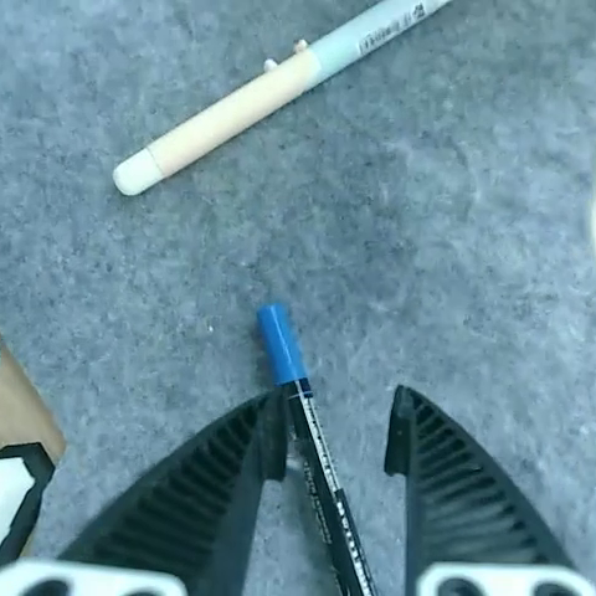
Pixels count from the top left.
Find the true width of the blue cap. Use centimetres. Format: JSON -> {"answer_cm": 1.0}
Range to the cream pen, in centimetres? Format: JSON -> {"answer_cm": 18.9}
What depth would a depth sensor at the camera report for the blue cap, in centimetres? Format: JSON -> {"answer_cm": 17.4}
What's your best estimate of how long the blue cap is, in centimetres? Format: JSON -> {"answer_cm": 2.5}
